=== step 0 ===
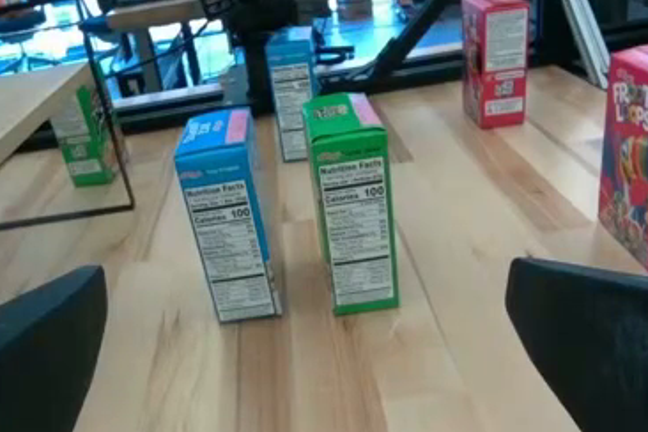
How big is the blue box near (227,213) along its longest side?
about 14.1 cm

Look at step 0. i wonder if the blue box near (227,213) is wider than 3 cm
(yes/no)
yes

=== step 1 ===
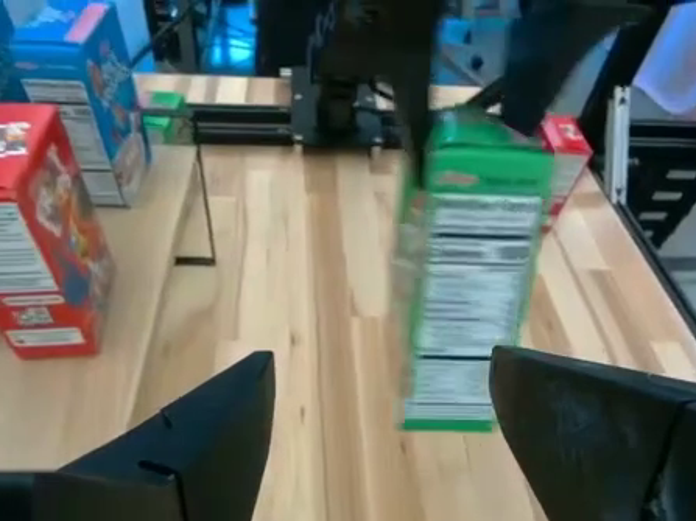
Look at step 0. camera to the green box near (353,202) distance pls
about 34.1 cm

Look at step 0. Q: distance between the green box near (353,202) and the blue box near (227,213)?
about 7.7 cm

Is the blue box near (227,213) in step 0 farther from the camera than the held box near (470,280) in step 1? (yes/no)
yes

